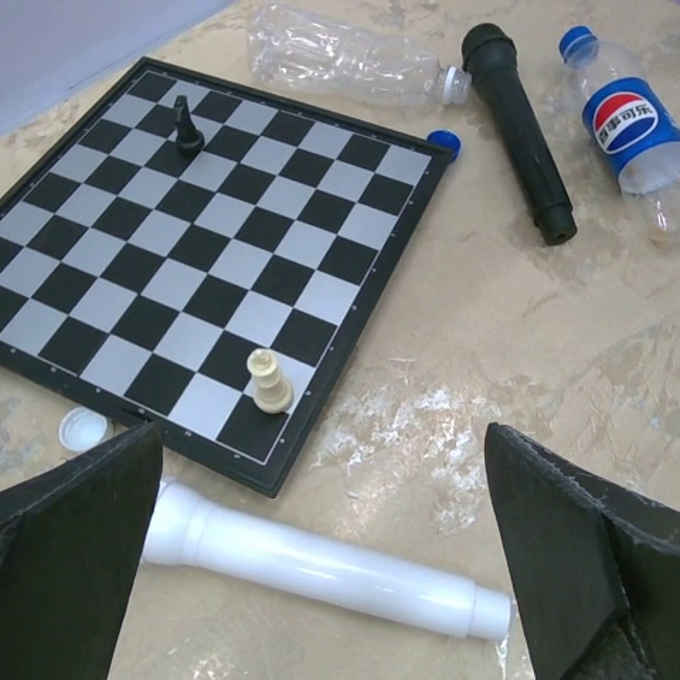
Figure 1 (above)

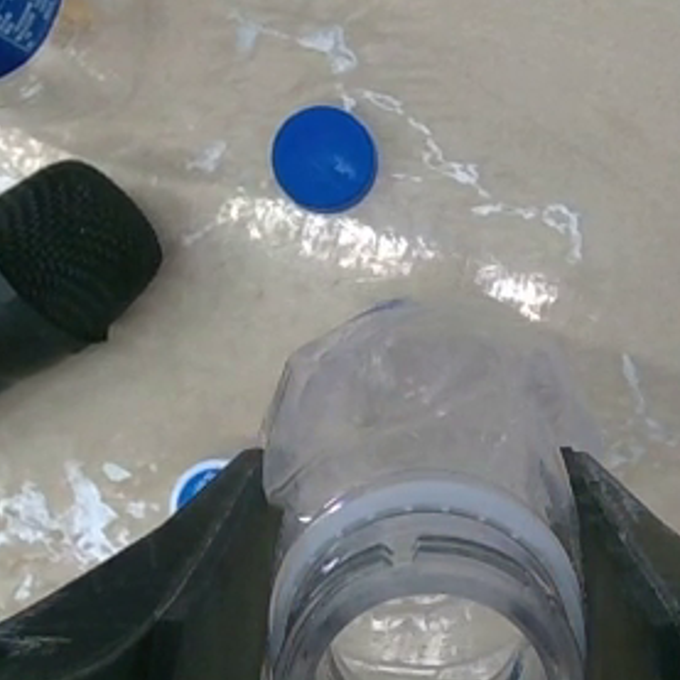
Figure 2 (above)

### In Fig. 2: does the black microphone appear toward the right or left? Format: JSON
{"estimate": "left"}

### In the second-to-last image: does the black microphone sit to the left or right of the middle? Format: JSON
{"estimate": "right"}

